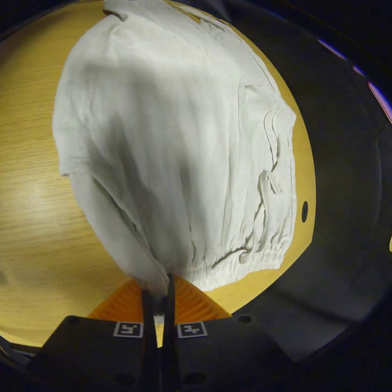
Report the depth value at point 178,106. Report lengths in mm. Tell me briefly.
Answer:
The distance between the lens and point 178,106 is 142mm.
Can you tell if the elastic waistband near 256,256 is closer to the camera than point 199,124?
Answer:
no
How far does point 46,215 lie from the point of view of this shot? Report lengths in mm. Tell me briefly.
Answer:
Seen from the camera, point 46,215 lies at a depth of 84mm.
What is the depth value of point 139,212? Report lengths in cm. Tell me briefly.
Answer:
The camera is separated from point 139,212 by 12.2cm.
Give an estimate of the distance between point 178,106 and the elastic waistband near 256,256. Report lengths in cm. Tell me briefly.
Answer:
The actual distance between point 178,106 and the elastic waistband near 256,256 is close to 22.1cm.
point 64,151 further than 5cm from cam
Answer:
yes
